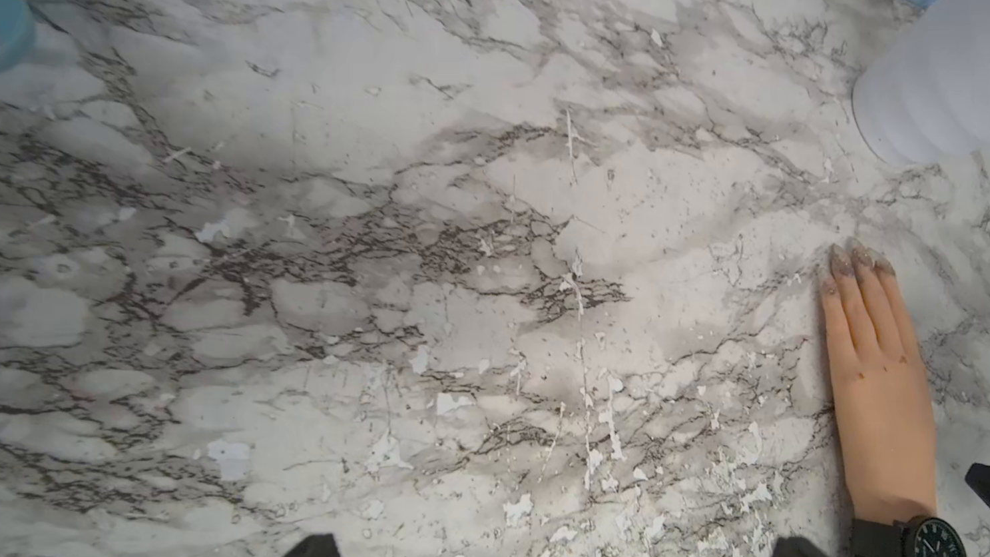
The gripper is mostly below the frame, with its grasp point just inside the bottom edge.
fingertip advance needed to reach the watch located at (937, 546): 11 cm
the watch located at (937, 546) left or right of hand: right
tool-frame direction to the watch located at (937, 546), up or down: down
